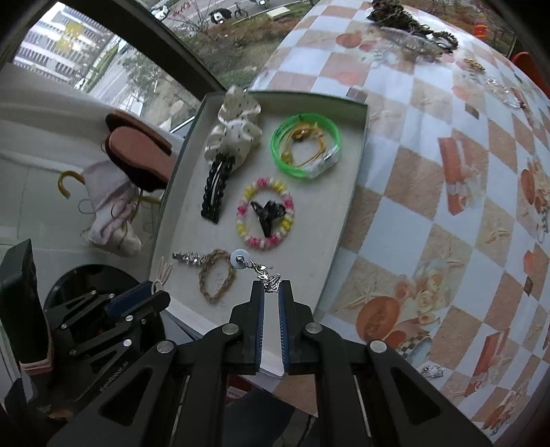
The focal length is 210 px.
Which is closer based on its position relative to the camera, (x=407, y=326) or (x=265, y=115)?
(x=407, y=326)

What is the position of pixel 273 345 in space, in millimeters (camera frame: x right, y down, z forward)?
(5, 124, 215)

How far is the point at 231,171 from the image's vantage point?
0.23 m

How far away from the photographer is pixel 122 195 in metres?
0.45

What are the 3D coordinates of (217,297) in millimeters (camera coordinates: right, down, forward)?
(-62, 73, 237)

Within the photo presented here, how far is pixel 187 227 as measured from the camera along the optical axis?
0.866 ft

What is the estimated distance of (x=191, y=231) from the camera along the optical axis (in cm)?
26.2

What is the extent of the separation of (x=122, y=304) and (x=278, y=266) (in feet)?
0.54

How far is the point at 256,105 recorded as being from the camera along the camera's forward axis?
0.22 metres

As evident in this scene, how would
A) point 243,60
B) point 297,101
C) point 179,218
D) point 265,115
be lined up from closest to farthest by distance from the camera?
point 297,101
point 265,115
point 179,218
point 243,60

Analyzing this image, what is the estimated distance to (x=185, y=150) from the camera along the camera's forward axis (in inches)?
9.65

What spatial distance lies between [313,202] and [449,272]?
16.9 centimetres

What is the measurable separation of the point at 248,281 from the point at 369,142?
205 mm

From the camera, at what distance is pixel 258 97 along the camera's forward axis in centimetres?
21.5

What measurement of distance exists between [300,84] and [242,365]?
0.30m

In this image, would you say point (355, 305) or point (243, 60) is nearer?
point (355, 305)

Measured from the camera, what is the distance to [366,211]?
0.20 meters

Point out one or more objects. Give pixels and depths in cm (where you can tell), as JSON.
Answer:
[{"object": "silver leaf-shaped dangling earring", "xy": [264, 273], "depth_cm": 13.2}, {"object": "tan braided bracelet", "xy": [217, 275]}]
